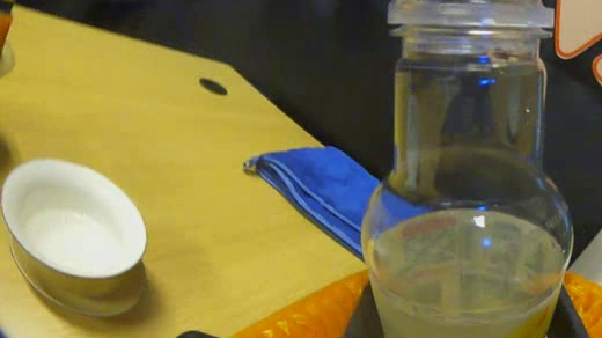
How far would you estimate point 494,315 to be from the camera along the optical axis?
0.272 ft

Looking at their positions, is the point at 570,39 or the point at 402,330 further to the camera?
the point at 570,39

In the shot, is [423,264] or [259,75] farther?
[259,75]

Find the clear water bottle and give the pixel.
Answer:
(467, 197)

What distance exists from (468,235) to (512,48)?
0.05 meters

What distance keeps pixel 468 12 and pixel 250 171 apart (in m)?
0.42

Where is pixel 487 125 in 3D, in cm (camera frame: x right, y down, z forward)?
(4.3, -1.1, 7.7)

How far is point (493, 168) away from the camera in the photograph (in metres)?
0.08

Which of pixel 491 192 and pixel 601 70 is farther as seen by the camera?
pixel 601 70

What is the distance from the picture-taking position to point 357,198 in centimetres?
48.2

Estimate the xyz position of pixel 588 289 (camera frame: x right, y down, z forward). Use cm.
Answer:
(9.3, 5.5, 9.6)

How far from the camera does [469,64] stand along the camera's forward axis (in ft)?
0.24

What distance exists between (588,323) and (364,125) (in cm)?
55.8

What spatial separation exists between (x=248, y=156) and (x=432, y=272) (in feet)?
1.44

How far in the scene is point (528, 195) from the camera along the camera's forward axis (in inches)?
3.19

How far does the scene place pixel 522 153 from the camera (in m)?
0.08

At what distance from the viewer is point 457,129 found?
0.265ft

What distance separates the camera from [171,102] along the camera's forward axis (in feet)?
1.76
